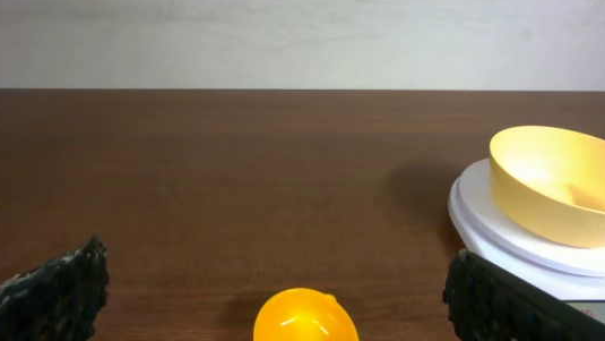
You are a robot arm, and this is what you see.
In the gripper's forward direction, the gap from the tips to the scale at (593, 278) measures 125 millimetres.
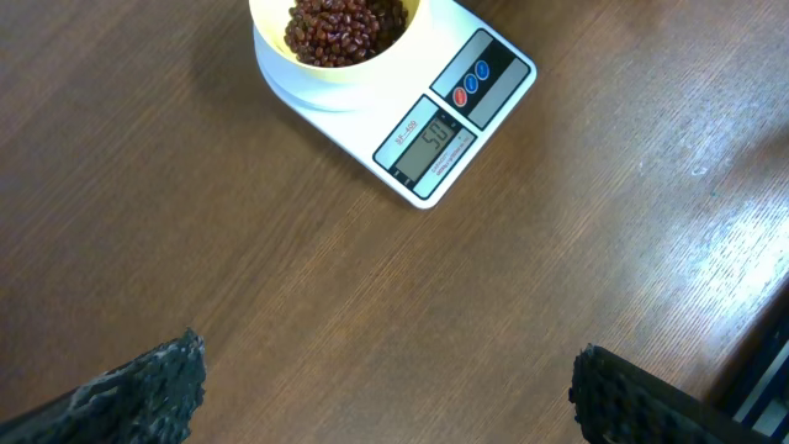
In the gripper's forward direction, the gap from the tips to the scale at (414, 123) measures 250 millimetres.
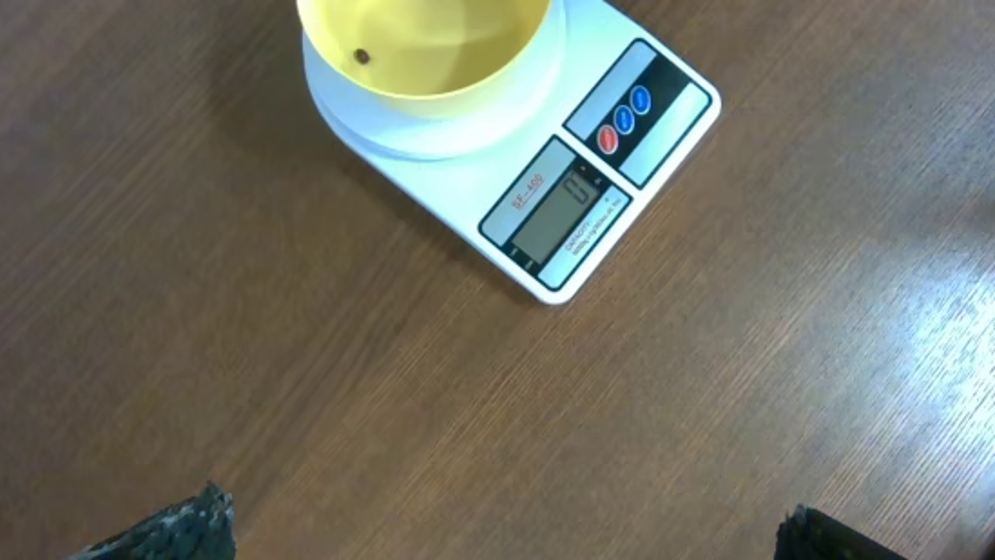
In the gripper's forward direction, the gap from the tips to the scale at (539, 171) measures 251 millimetres.
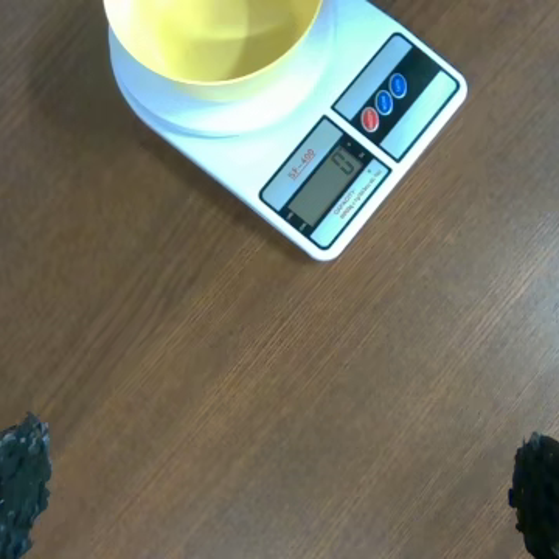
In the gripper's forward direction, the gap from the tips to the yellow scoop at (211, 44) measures 269 millimetres.
